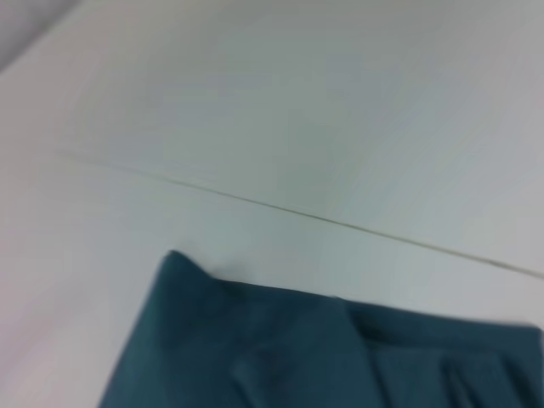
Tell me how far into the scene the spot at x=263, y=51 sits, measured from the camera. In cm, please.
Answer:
60 cm
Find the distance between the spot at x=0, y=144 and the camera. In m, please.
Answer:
0.61 m
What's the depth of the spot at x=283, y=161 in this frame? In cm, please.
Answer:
48 cm
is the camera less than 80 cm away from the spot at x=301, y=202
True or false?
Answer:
true
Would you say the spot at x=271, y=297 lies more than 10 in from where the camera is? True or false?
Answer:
true
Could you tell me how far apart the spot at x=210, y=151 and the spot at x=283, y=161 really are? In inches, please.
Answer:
3 in
